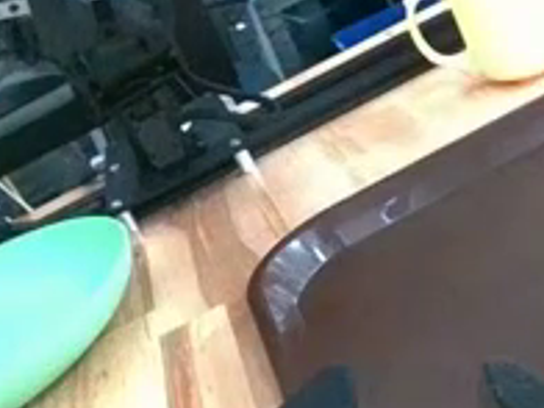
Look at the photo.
> Which is the closer of the two, the point at (x=409, y=95) or the point at (x=43, y=364)?
The point at (x=43, y=364)
> For this image, determine the depth of the point at (x=384, y=126).
About 27.2 in
> which one closer to camera, the point at (x=198, y=209) or the point at (x=512, y=134)?
The point at (x=512, y=134)
> Tell me the distance from the camera to the point at (x=184, y=384).
About 19.1 in
> How far from the camera would you say the point at (x=459, y=104) is?
About 26.0 in
